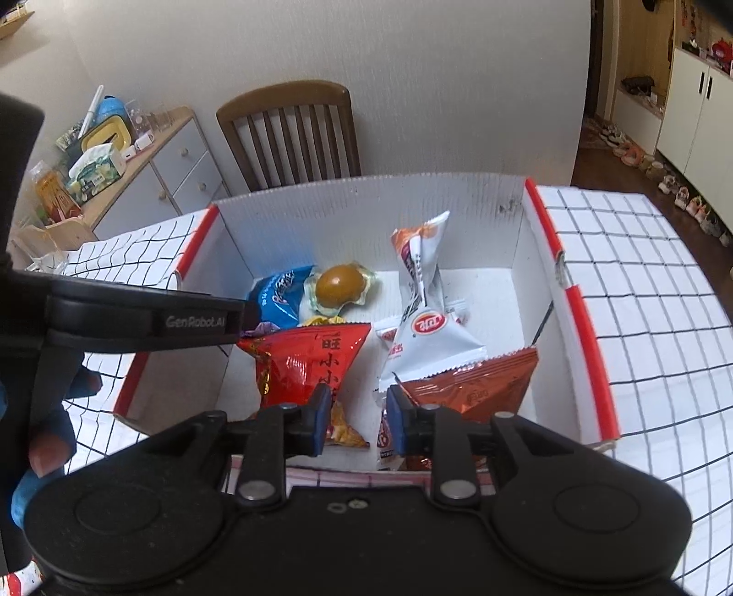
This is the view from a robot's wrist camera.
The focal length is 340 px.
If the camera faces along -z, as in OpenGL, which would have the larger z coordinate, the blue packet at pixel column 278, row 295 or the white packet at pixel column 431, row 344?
The white packet.
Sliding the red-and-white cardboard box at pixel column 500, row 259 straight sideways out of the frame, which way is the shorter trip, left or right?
Right.
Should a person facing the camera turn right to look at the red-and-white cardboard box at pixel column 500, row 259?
No.
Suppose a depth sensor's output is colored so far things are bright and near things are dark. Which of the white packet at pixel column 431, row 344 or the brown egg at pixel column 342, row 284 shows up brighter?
The brown egg.
